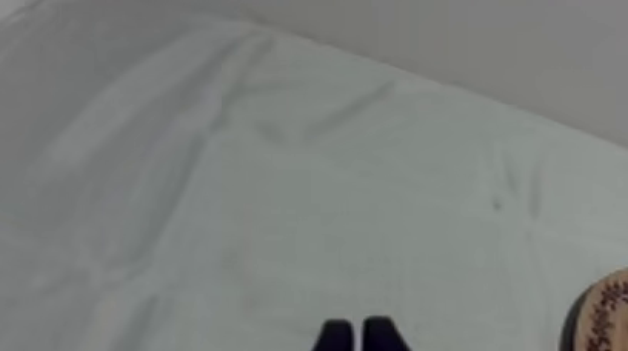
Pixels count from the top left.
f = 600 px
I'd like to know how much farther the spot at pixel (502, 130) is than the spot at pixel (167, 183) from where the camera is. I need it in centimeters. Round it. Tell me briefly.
Approximately 18 cm.
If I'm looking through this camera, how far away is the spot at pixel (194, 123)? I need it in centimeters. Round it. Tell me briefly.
Somewhere near 49 cm.
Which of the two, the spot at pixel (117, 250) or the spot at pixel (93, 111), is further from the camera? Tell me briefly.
The spot at pixel (93, 111) is deeper.
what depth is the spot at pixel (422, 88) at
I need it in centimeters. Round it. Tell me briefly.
Roughly 63 cm from the viewpoint.
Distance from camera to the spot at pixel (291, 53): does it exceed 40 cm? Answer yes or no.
Yes
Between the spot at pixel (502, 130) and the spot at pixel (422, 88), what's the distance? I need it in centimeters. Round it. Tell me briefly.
About 10 cm.
